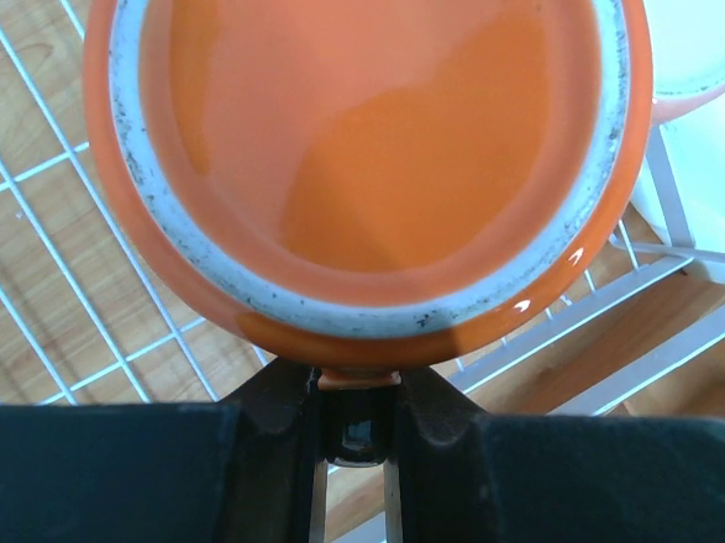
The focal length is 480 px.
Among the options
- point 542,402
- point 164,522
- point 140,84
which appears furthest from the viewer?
point 542,402

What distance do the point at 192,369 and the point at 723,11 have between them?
0.260m

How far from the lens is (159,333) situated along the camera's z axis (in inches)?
9.86

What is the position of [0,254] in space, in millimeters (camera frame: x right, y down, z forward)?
(-175, -8, 230)

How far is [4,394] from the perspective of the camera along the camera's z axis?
0.240 m

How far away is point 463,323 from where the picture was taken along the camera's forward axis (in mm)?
70

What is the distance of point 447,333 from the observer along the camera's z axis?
0.070m

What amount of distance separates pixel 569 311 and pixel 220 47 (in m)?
0.218

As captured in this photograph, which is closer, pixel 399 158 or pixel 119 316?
pixel 399 158

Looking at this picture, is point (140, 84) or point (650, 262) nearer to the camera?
point (140, 84)

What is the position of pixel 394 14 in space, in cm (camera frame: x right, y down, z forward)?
(0.5, -3.9, 7.3)

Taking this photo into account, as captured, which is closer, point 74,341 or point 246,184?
point 246,184

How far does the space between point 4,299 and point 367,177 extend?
0.789 ft

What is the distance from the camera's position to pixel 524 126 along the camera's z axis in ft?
0.233

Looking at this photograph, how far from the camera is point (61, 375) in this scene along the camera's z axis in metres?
0.244

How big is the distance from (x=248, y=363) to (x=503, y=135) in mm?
219

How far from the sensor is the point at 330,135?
0.237 ft

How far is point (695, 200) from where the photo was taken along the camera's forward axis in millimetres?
283

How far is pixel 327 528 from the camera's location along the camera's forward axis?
0.939ft

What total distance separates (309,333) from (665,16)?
5.29 inches

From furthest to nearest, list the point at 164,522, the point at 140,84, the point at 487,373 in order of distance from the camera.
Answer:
1. the point at 487,373
2. the point at 140,84
3. the point at 164,522

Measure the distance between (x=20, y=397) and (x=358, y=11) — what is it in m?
0.263

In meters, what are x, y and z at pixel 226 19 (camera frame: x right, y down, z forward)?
(-0.021, -0.039, 0.073)
